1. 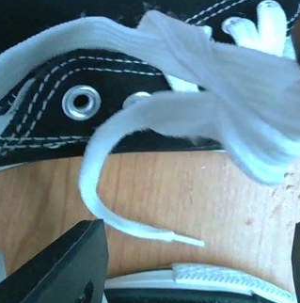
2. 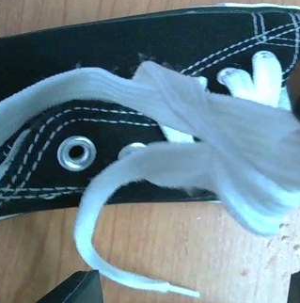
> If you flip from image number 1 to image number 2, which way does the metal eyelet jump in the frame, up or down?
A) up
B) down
B) down
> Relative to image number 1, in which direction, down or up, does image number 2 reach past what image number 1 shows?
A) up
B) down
A) up
